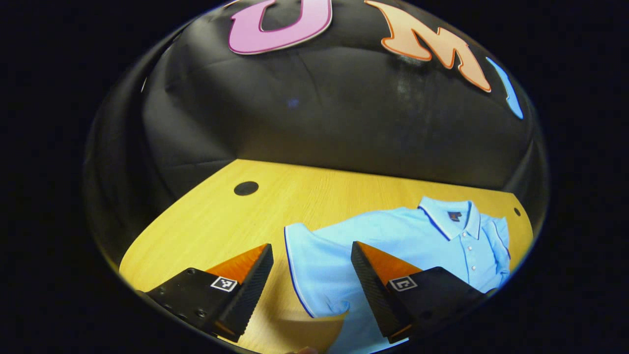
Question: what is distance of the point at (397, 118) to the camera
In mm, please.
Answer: Approximately 255 mm

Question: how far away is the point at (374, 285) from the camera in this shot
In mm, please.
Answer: Approximately 74 mm

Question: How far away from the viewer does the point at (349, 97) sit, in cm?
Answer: Approximately 25.2 cm

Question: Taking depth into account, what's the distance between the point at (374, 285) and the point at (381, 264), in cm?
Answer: Approximately 2.5 cm

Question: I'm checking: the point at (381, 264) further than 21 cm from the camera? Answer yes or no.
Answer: No

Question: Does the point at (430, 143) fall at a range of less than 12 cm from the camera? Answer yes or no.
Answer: No

